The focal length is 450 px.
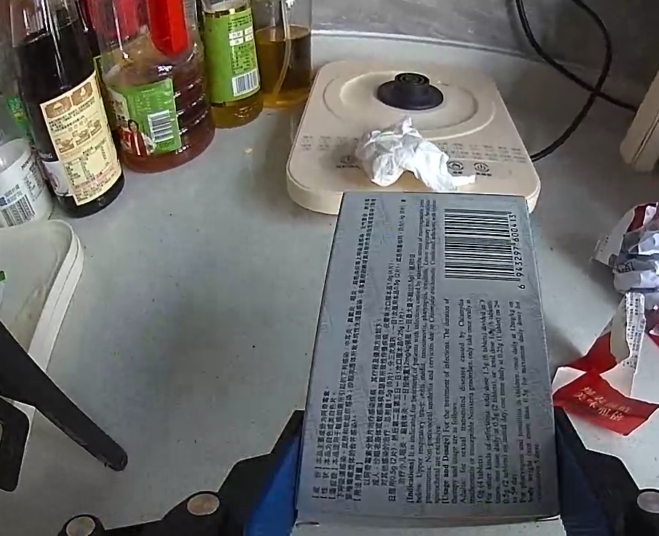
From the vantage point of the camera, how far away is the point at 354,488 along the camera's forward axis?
0.08 meters

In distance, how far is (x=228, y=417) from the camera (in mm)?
200

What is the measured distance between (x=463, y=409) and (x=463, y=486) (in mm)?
17

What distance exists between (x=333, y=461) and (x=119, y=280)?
0.23m

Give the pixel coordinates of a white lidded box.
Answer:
(11,303)

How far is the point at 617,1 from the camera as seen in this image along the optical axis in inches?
12.71

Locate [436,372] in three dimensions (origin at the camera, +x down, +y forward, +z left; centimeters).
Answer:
(2.3, 9.5, -2.3)

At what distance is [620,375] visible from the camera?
0.19 metres

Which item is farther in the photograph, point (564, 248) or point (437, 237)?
point (564, 248)

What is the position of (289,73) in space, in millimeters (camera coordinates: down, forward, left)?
(-178, 385, 43)

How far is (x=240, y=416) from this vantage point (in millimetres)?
200

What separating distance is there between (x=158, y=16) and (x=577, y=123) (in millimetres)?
345

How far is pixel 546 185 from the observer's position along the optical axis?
1.041ft

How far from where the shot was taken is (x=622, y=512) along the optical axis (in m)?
0.05

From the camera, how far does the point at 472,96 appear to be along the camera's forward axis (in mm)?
361

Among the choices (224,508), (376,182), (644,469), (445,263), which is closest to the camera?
(224,508)

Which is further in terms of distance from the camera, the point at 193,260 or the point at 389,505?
the point at 193,260

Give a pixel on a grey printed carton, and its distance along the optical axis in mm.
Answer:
(426, 361), 97 mm

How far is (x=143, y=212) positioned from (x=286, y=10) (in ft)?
0.67
